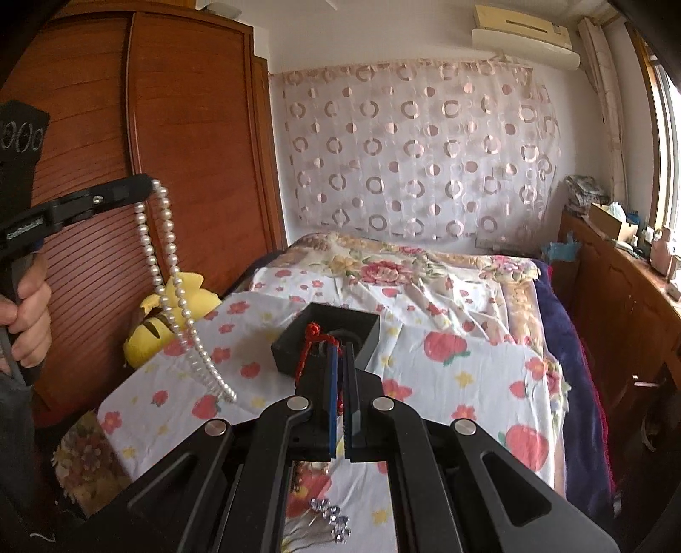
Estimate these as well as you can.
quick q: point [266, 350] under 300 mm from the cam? nope
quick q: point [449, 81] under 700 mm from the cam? nope
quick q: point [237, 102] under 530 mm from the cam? nope
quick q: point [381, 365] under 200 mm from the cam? nope
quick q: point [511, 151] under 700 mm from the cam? nope
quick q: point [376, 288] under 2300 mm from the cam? yep
